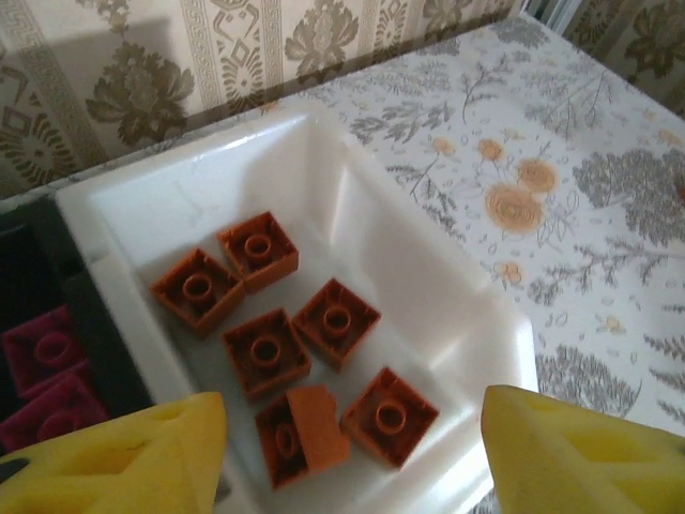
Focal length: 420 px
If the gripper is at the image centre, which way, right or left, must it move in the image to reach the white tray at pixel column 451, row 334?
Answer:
right
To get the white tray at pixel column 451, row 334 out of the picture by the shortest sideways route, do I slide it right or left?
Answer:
right
